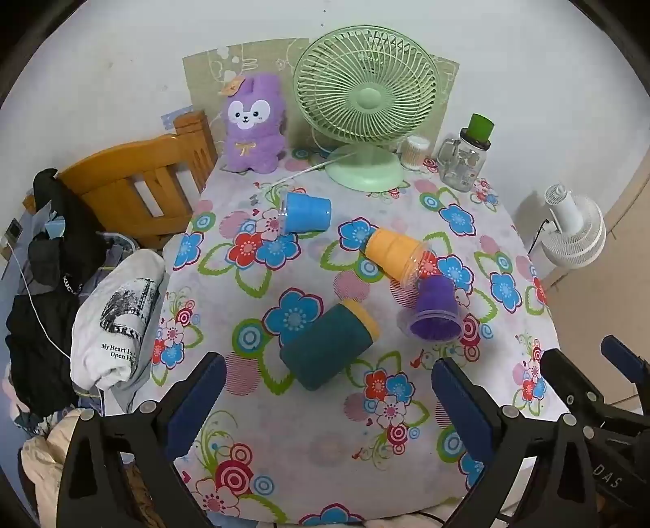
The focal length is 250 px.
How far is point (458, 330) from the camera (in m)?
0.282
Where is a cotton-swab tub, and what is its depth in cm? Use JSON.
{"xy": [414, 152], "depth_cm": 48.9}
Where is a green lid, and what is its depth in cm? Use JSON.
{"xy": [481, 127], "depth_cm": 36.4}
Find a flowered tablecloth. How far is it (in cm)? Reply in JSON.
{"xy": [309, 431], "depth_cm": 26.9}
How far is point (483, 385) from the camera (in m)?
0.295
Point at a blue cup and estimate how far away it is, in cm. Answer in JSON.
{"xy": [307, 212], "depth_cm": 37.5}
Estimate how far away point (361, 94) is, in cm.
26.8
